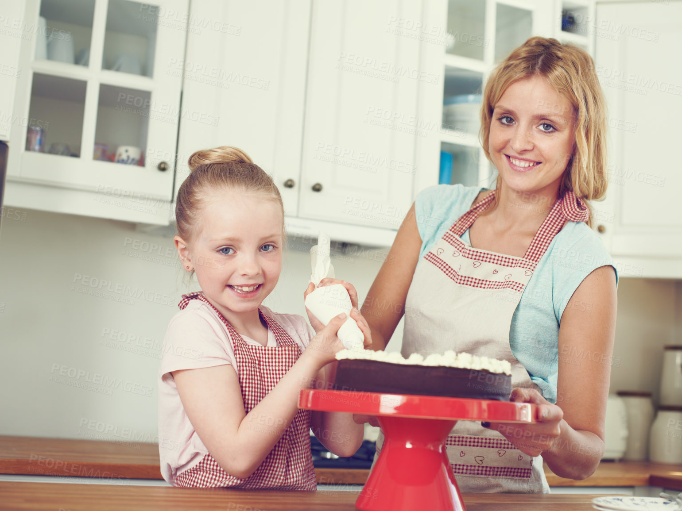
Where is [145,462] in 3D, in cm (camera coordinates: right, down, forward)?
(-46, 49, 157)

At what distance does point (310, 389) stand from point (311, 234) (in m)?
1.15

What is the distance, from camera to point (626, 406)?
249 centimetres

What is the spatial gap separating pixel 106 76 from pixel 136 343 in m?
0.78

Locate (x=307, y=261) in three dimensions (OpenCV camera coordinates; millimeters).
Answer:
(-112, 19, 2231)

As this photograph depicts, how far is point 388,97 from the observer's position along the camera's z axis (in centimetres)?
203

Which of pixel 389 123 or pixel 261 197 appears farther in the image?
pixel 389 123

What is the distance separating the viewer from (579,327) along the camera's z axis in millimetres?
1078

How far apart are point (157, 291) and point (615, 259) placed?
5.02 ft

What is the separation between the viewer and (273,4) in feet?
6.25

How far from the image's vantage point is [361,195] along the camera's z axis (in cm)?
198

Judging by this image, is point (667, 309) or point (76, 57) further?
point (667, 309)

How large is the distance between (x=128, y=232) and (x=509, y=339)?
1.30 metres

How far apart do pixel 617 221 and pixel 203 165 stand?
1721 mm

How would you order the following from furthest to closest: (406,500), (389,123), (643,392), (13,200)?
1. (643,392)
2. (389,123)
3. (13,200)
4. (406,500)

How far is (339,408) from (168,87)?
4.43 feet

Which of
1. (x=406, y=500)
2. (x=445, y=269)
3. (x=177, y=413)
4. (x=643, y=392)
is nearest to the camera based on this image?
(x=406, y=500)

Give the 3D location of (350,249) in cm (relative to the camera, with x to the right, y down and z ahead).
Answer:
(3, -2, 227)

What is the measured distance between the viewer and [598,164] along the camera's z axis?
122cm

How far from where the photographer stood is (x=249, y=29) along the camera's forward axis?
1.87 meters

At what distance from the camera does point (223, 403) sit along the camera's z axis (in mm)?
844

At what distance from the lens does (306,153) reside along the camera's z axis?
192 cm

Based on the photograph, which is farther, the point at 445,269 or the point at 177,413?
the point at 445,269
